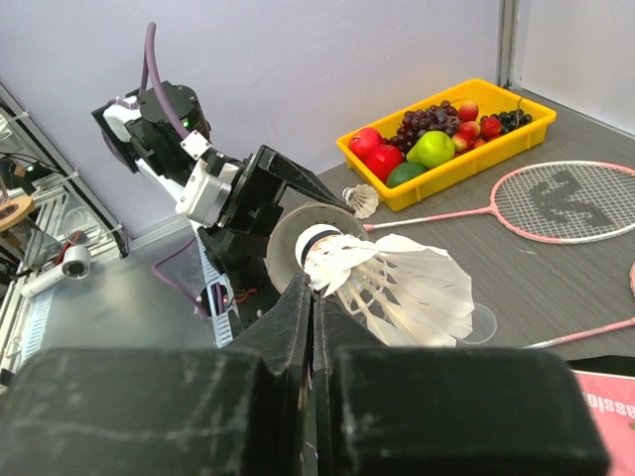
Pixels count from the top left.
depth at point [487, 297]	56.2 centimetres.
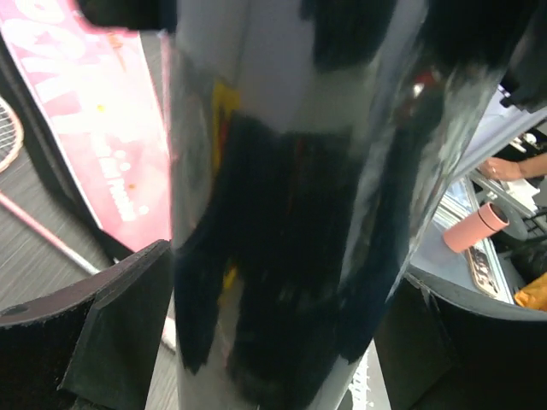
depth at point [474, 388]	6.8 centimetres.
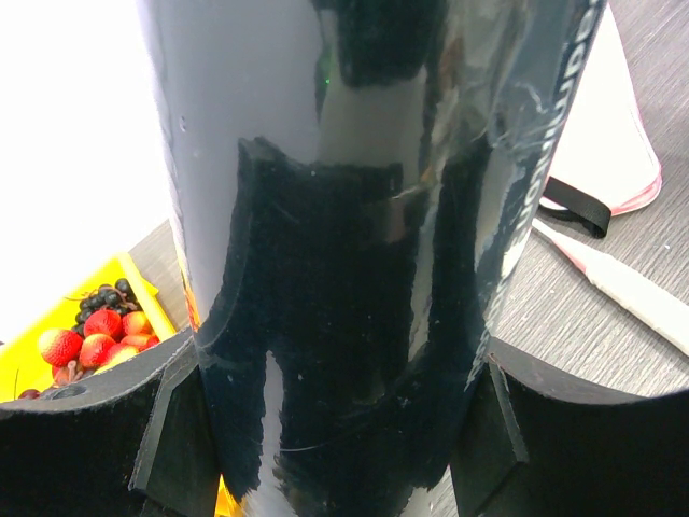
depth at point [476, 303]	7.3 centimetres.
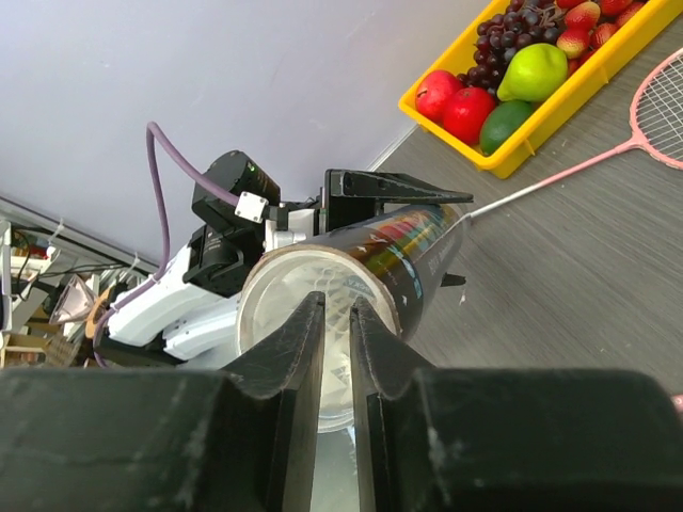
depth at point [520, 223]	53.5 centimetres.
